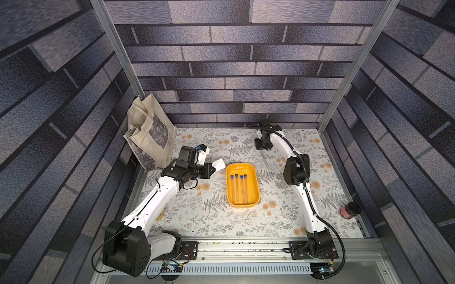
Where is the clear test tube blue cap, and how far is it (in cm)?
(232, 176), 98.8 cm
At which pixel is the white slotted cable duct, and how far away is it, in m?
(304, 268), 0.720 m
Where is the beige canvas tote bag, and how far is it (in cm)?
(151, 135), 92.3 cm
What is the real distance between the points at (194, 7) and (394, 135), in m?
0.994
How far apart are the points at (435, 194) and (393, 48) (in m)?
0.583
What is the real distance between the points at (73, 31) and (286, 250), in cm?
119.9
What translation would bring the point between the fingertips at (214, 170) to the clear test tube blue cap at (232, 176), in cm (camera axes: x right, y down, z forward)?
8.5, 5.9, 16.5
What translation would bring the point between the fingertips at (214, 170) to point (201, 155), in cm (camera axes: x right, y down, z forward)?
-5.3, -7.6, -7.3
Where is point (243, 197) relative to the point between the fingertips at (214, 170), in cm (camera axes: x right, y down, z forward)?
14.5, 15.3, 8.1
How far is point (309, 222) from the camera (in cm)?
68.4
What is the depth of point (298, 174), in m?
0.724
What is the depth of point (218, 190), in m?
0.936
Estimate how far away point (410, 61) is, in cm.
63.9
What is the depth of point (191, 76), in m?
0.972
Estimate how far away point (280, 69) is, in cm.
95.2
